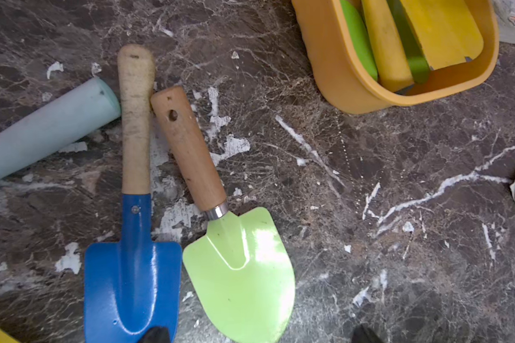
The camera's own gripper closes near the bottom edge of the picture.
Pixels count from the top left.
[request] Based on the hand-eye camera, up or down to aim at the pale-blue plastic handle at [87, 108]?
[reply] up
[request] Based on the hand-eye camera, up or down to aim at the light blue plastic scoop?
[reply] up
[request] Is 23 cm more than the distance from the fingertips to the lime shovel at [239, 264]? (Y/N)
[reply] Y
[request] Does the pale-blue plastic handle appear on the left or right relative to the tool tip?
[reply] left
[request] How big is the gap between the gripper tips and the blue shovel at [133, 268]?
[reply] 12.9 cm
